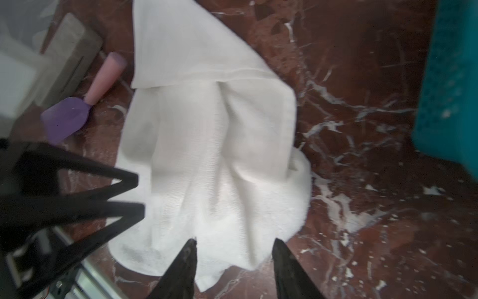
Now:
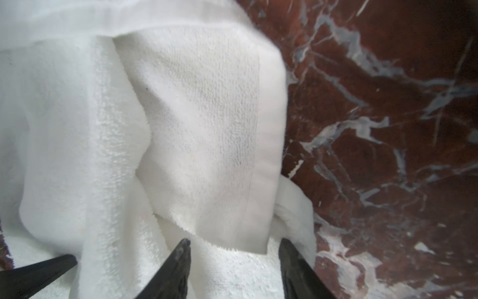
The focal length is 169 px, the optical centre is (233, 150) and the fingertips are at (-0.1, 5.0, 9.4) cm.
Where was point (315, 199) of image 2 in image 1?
[312, 162]
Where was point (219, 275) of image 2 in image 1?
[256, 204]
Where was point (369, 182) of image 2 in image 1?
[338, 152]
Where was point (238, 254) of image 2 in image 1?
[269, 193]
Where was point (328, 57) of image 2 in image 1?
[313, 96]
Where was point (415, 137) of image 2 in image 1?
[354, 129]
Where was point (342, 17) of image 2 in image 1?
[318, 81]
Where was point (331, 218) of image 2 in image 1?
[321, 173]
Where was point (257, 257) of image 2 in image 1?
[280, 190]
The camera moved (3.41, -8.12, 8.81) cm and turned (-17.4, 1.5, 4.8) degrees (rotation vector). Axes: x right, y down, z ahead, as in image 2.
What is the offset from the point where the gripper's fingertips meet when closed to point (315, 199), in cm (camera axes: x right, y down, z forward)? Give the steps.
In image 1: (312, 162)
Lens distortion: small
Corrected for the turn = (312, 162) rotated by (17.4, -1.5, -4.8) degrees = (308, 103)
Parallax in y = 103 − 199 = -96 px
Pixels from centre = 103 − 150 = -47 px
Depth = (focal length × move down − pixels from centre × move ahead) ÷ parallax = (169 × (-8.12) − (-47) × 8.81) ÷ (-96) = (-1372.28 − (-414.07)) ÷ (-96) = -958.21 ÷ (-96) = 10.0 cm
Right of the camera ≈ 4.9 cm
Down from the camera ≈ 2.7 cm
From the fingertips = (right, down, depth) − fingertips = (4.9, 2.7, 10.0) − (-0.1, 5.0, 9.4) = (5.0, -2.3, 0.6) cm
Between the fingers? no
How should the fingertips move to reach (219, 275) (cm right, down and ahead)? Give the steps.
In image 1: (256, 204)
Lens distortion: small
Corrected for the turn = (256, 204) rotated by (17.4, -1.5, -4.8) degrees = (253, 149)
Parallax in y = 149 − 275 = -126 px
Pixels from centre = 149 − 150 = -1 px
Depth = (focal length × move down − pixels from centre × move ahead) ÷ parallax = (169 × (-8.12) − (-1) × 8.81) ÷ (-126) = (-1372.28 − (-8.81)) ÷ (-126) = -1363.47 ÷ (-126) = 10.8 cm
Right of the camera ≈ -0.9 cm
Down from the camera ≈ 7.5 cm
From the fingertips = (right, down, depth) − fingertips = (-0.9, 7.5, 10.8) − (-0.1, 5.0, 9.4) = (-0.8, 2.5, 1.4) cm
Between the fingers? no
